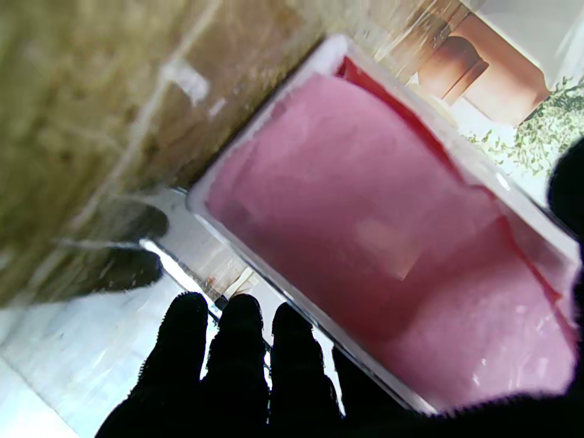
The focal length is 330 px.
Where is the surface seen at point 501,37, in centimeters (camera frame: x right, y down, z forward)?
(28.6, -24.7, 43.3)

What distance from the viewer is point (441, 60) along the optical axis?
1.531 feet

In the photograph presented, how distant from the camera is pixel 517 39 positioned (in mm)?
428

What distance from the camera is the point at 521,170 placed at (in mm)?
477

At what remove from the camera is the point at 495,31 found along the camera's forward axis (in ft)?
1.426

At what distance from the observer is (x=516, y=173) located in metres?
0.480

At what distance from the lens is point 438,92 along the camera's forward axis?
482 millimetres

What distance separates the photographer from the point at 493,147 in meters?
0.480

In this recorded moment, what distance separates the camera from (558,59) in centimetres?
41.9

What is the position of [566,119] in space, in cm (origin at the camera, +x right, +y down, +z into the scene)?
(38.1, -13.8, 43.7)

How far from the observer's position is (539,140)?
1.496ft
